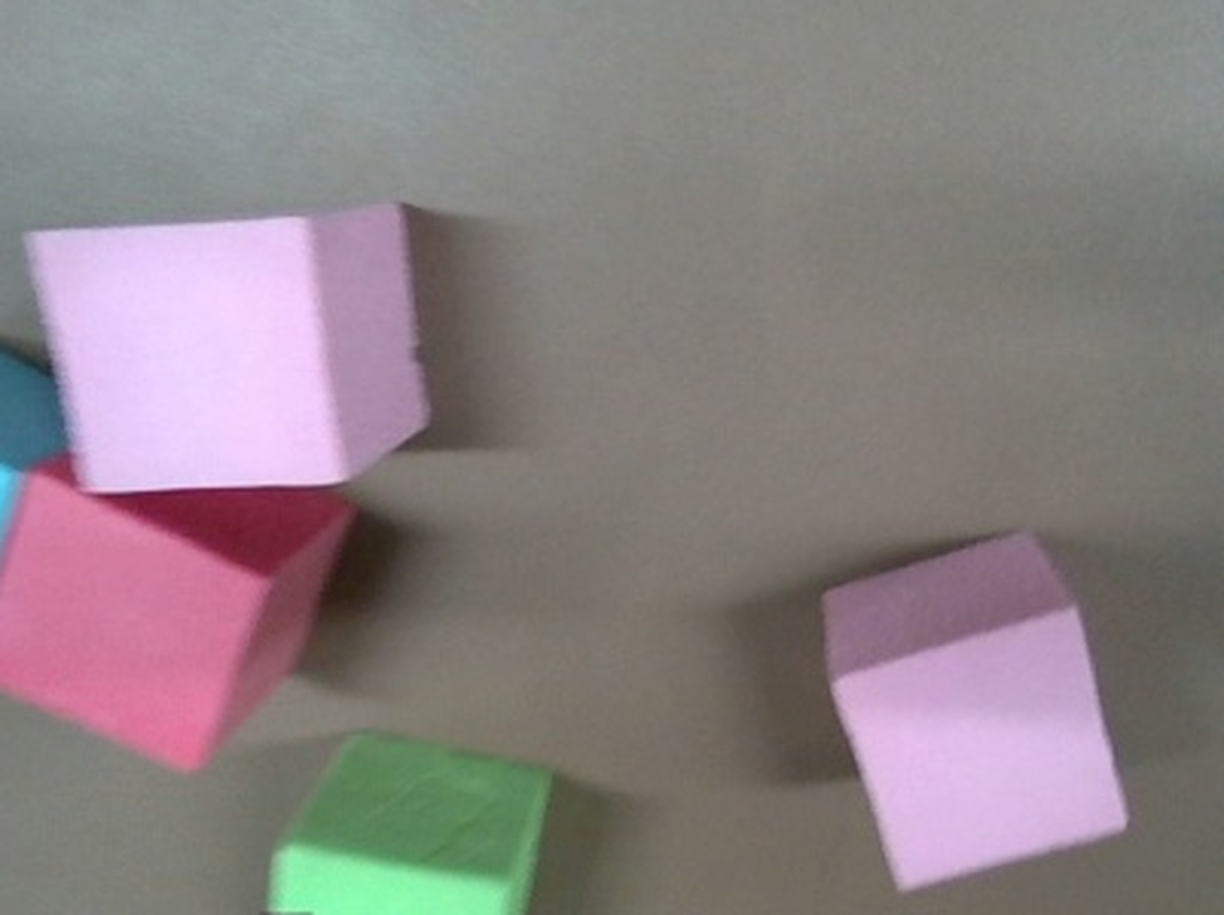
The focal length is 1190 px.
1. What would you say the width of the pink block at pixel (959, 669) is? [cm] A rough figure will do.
approx. 6 cm
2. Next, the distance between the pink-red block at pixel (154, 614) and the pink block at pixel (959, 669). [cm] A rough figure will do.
approx. 19 cm
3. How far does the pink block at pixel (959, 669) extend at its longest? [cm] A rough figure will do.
approx. 8 cm
